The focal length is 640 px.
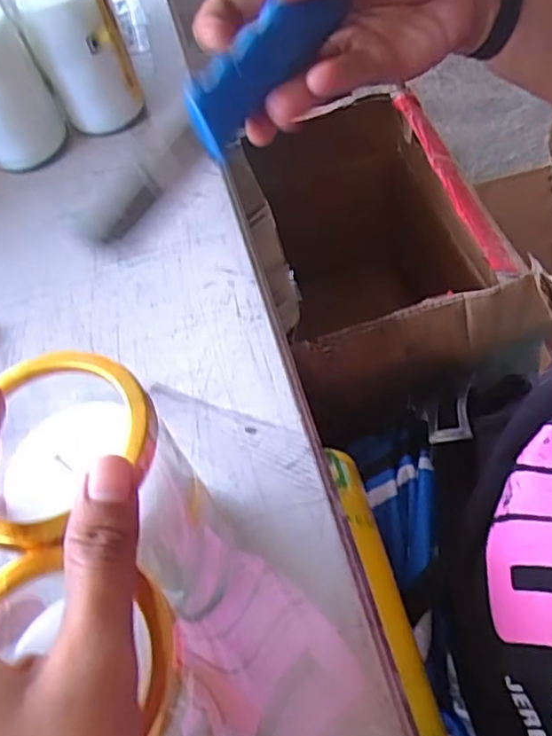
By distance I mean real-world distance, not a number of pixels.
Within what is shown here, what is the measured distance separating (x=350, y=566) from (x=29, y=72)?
0.418 metres

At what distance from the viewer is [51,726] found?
138 mm

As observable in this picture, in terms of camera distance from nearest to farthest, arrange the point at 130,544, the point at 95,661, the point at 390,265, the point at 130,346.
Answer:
the point at 95,661, the point at 130,544, the point at 130,346, the point at 390,265

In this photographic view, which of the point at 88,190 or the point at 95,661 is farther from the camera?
the point at 88,190

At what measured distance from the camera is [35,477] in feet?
0.784

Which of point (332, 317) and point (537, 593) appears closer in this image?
point (537, 593)

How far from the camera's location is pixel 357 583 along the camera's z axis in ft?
1.028

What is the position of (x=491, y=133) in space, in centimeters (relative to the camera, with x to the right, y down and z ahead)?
(52.3, -57.0, 152.1)

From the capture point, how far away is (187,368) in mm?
393

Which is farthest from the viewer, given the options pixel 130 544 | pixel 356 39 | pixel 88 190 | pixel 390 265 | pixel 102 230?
pixel 390 265

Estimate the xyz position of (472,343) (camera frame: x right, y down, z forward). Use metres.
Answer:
(0.160, -0.020, 0.514)

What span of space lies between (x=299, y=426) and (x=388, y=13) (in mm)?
214

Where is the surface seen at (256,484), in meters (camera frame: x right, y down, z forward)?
(-0.010, 0.062, 0.345)

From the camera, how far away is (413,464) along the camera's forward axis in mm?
461

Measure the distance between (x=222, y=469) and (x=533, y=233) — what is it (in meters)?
0.940

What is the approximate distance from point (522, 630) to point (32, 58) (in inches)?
19.30

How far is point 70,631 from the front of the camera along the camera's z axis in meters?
0.155

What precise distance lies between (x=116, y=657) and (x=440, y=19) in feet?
1.004

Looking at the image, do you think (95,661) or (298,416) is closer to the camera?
(95,661)

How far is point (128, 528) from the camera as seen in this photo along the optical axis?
181mm

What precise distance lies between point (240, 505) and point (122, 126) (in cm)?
35.0

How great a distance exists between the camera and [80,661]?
5.84 inches

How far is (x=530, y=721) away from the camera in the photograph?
303mm
